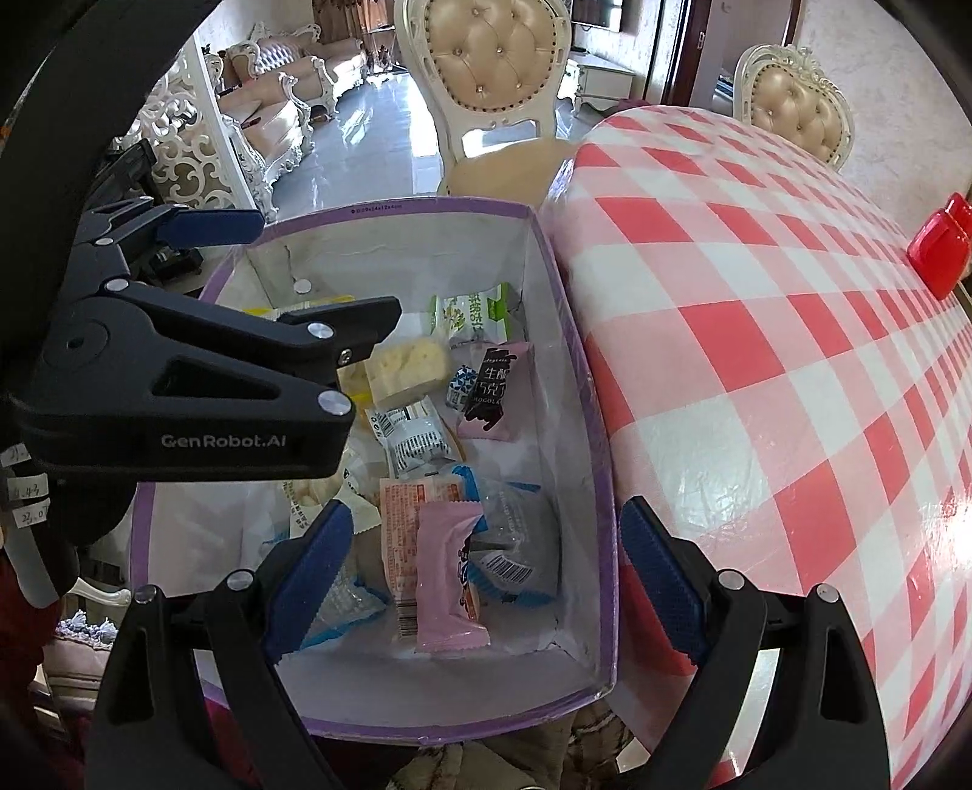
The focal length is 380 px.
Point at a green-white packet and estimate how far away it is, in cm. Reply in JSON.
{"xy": [467, 316], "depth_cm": 31.0}
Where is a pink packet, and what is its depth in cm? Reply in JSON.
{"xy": [443, 596], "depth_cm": 17.6}
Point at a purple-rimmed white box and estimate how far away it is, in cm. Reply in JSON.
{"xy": [548, 662], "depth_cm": 17.8}
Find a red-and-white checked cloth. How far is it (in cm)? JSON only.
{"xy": [784, 382], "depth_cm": 16.7}
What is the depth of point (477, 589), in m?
0.197
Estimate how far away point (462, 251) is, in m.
0.294
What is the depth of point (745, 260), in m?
0.218
